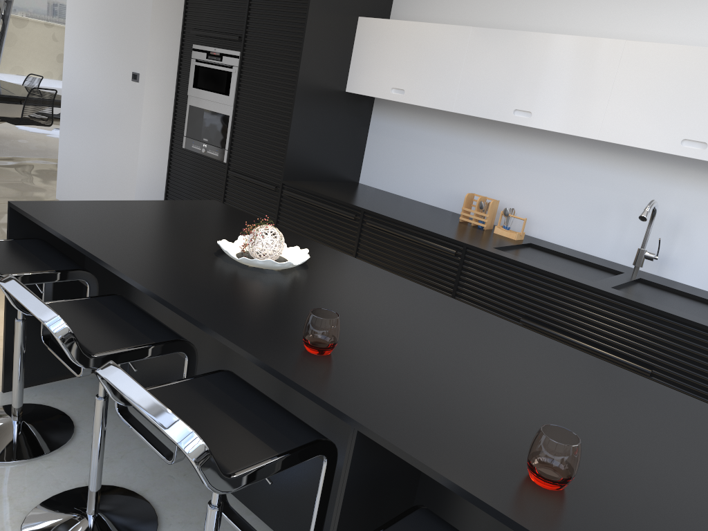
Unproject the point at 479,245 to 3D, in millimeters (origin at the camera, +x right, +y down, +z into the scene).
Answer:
(684, -107, 3343)

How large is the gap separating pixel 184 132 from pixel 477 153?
2370mm

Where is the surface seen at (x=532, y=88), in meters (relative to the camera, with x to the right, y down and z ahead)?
(1.02, -1.02, 3.51)

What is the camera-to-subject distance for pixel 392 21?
4110 millimetres

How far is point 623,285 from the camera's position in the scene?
3.12 metres

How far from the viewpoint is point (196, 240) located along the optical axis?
2408mm

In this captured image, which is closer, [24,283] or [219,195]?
[24,283]

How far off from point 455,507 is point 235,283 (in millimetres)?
964

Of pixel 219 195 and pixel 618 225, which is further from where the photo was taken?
pixel 219 195

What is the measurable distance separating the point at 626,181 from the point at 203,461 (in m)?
3.14

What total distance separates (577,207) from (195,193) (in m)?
2.92

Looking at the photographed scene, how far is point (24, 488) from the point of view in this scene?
7.03 ft

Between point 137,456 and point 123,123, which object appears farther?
point 123,123

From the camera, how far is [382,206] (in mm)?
3993

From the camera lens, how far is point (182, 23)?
486 cm

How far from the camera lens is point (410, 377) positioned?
1564 millimetres

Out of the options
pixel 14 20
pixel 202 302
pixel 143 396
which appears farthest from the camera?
pixel 14 20

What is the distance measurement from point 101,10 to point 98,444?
4416 millimetres

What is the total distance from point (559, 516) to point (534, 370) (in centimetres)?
69

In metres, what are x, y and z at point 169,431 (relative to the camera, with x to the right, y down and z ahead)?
(-0.35, 0.32, 1.17)

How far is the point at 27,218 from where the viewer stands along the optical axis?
8.26ft

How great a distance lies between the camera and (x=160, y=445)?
2031 mm

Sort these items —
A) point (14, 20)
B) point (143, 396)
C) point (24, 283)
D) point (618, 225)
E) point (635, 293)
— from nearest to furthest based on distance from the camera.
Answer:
point (143, 396) < point (24, 283) < point (635, 293) < point (618, 225) < point (14, 20)
